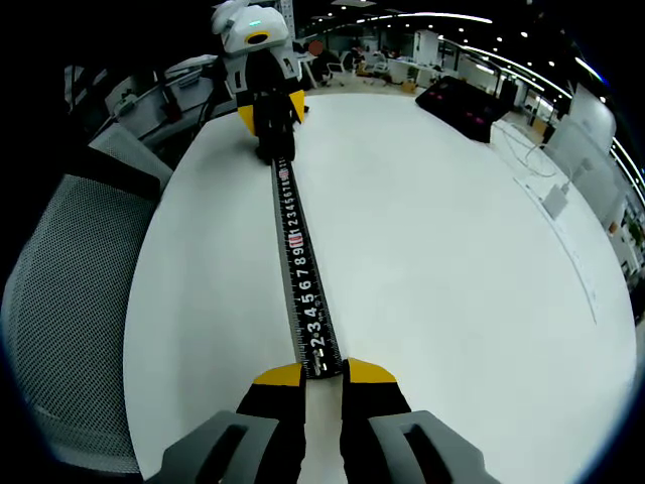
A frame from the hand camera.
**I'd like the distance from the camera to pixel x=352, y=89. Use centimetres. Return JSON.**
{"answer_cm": 264.2}

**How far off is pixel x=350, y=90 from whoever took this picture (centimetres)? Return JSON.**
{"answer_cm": 259.6}

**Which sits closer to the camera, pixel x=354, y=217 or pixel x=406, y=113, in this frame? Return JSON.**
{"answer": "pixel x=354, y=217"}

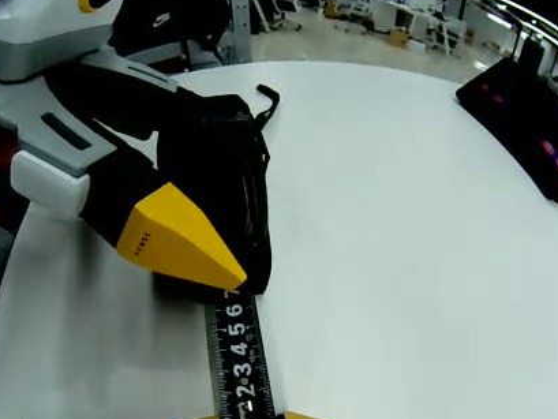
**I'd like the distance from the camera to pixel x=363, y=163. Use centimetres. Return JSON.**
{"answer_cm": 22.7}

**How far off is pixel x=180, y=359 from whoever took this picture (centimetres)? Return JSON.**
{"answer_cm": 12.6}

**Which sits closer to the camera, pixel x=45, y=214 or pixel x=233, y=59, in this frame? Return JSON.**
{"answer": "pixel x=45, y=214"}

